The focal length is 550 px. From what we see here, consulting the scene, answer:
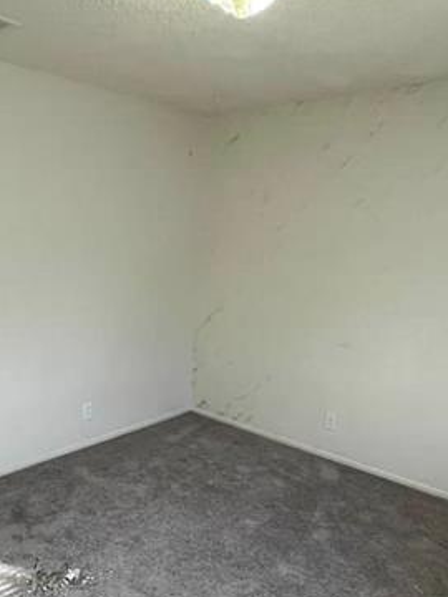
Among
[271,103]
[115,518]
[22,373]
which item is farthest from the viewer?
[271,103]

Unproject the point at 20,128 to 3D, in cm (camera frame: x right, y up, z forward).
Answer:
(-116, 93, 315)

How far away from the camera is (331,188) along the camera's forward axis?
3.74m

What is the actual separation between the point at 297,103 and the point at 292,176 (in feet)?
1.45

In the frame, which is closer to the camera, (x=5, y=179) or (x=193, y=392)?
(x=5, y=179)

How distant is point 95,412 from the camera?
3783 millimetres

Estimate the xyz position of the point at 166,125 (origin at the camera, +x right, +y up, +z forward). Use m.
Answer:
(-0.44, 1.18, 4.10)

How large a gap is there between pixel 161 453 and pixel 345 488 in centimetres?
122

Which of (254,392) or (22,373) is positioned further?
(254,392)

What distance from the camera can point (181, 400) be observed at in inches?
178

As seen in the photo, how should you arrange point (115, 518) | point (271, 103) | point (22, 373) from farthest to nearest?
point (271, 103) > point (22, 373) > point (115, 518)

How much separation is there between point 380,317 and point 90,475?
6.75ft

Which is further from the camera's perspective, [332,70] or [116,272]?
[116,272]

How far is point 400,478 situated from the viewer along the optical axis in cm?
347

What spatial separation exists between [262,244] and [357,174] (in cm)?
80

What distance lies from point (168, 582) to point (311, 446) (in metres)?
1.83

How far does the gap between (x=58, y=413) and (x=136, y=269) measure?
1181 mm

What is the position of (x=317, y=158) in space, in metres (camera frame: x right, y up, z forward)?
(0.56, 0.85, 3.79)

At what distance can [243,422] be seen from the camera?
427 cm

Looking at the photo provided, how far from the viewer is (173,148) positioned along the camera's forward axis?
4.18 meters

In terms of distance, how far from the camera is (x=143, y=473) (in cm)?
334

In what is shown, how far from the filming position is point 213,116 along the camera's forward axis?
171 inches

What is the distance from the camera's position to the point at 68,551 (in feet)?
7.97
